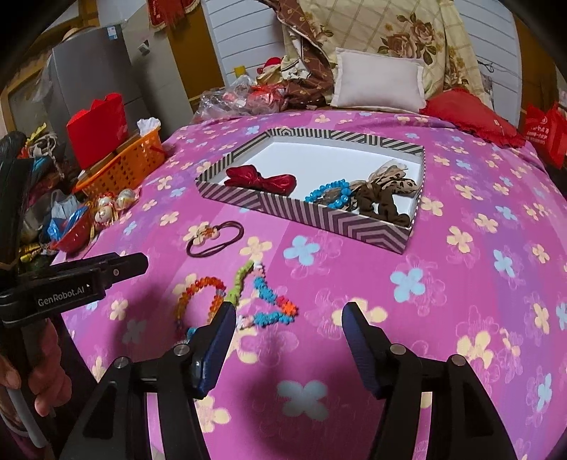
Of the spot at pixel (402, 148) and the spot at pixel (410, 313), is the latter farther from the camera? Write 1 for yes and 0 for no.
0
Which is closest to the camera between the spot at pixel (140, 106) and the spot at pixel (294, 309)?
The spot at pixel (294, 309).
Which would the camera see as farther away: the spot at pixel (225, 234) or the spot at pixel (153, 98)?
The spot at pixel (153, 98).
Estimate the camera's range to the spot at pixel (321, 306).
0.188 m.
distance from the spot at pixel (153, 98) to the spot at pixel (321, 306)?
1.934 m.
